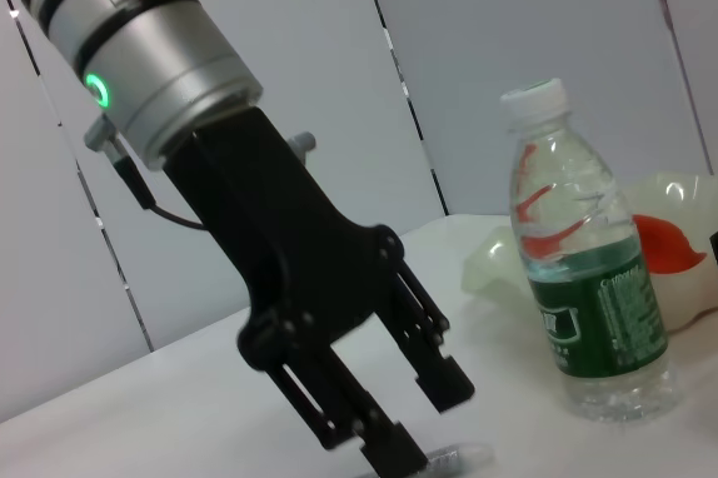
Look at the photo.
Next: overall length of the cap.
I make the cap about 2.9 cm.

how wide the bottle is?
That'd be about 5.8 cm.

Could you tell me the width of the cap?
Looks like 1.8 cm.

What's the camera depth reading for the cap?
I'd estimate 37.2 cm.

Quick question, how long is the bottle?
Roughly 17.8 cm at its longest.

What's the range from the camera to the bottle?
Somewhere near 37.4 cm.

